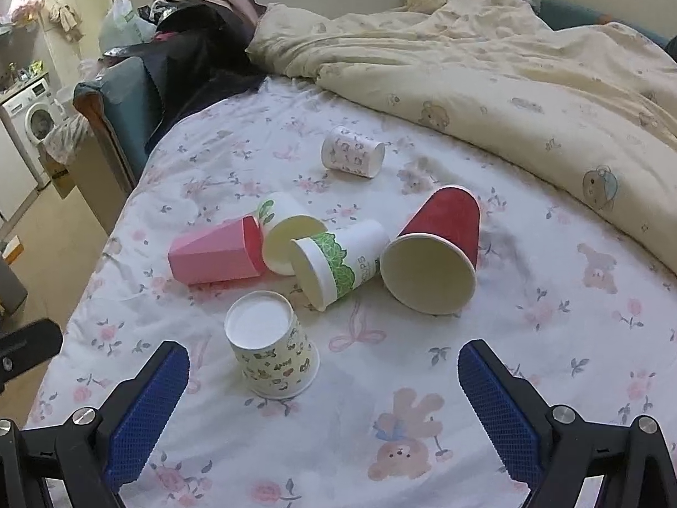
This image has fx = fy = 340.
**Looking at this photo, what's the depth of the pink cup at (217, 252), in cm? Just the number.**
33.1

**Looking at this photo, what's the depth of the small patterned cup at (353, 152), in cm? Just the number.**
45.4

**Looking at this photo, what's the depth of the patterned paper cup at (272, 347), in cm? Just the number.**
22.9

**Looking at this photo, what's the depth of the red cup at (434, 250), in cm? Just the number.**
26.7

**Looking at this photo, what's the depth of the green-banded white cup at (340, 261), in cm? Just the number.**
29.5

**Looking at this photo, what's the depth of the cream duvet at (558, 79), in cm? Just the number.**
49.9

